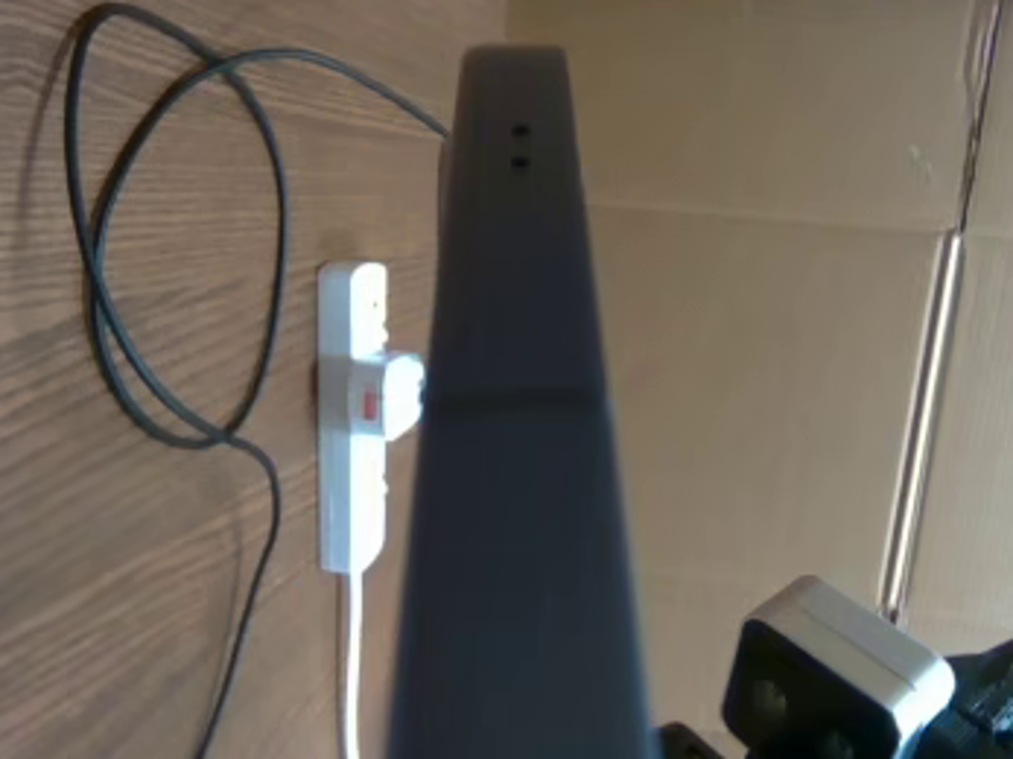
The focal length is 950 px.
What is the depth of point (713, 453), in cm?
97.2
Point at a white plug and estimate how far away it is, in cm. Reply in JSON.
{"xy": [369, 378], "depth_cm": 59.0}
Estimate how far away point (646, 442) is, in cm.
98.4
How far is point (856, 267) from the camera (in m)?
0.902
